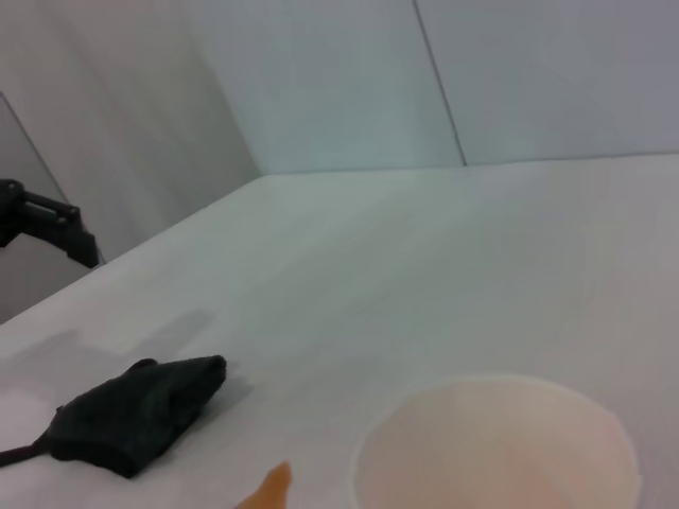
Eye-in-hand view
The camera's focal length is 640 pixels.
1. How far apart are point column 324, row 315 and point column 526, row 188 in real space, point to point?
roughly 20.1 centimetres
2. Report the point-to-point distance between point column 398, row 98 and point column 34, row 337.
43.1 centimetres
3. Point to a rag, then give the depth in cm.
column 139, row 415, 37.0 centimetres
